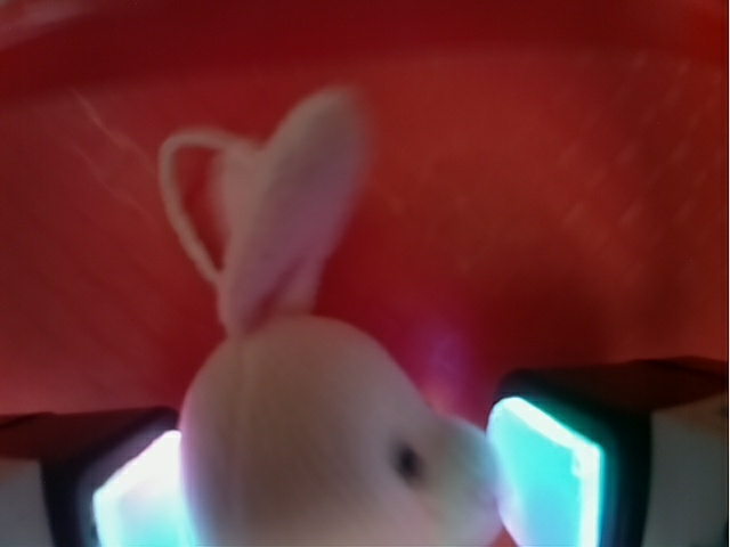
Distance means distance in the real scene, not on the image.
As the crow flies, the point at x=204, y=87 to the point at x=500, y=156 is 58 mm.
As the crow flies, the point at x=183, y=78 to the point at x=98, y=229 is 35 mm.
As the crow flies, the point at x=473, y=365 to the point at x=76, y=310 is 84 mm.
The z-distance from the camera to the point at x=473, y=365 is 76 mm.
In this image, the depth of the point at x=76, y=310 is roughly 77 mm.
